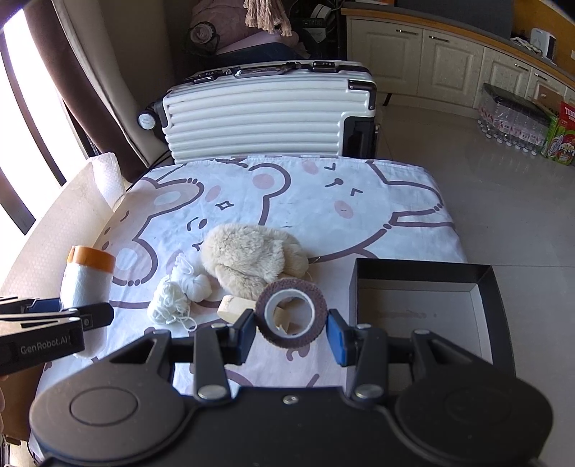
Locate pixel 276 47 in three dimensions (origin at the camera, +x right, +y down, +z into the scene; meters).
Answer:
(-0.043, -0.536, 0.563)

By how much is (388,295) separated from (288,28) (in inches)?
17.90

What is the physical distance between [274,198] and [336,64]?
0.379 m

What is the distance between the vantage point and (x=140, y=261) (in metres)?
0.429

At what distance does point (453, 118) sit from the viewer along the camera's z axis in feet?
3.602

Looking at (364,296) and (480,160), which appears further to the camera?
(480,160)

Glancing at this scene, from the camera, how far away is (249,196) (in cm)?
50.5

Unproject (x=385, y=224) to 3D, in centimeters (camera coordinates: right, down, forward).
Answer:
(15.7, -4.3, 43.6)

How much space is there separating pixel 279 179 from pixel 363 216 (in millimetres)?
187

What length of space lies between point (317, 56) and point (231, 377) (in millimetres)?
1058

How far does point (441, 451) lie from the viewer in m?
0.034

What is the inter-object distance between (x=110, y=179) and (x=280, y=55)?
0.534 m

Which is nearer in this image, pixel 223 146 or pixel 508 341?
pixel 508 341

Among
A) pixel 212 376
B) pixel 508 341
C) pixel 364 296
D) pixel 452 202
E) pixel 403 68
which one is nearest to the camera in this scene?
pixel 212 376

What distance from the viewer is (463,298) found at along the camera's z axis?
13.20 inches

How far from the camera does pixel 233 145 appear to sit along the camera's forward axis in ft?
1.865

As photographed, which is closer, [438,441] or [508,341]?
[438,441]

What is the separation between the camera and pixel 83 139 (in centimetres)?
50.2

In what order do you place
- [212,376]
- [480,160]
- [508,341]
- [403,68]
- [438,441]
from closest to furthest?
[438,441]
[212,376]
[508,341]
[480,160]
[403,68]

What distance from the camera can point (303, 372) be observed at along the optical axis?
0.980 ft

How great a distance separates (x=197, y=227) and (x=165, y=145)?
344 millimetres

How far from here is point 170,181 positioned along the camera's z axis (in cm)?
56.8

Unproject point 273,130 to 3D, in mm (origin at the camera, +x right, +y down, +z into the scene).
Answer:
(-41, -255, 533)
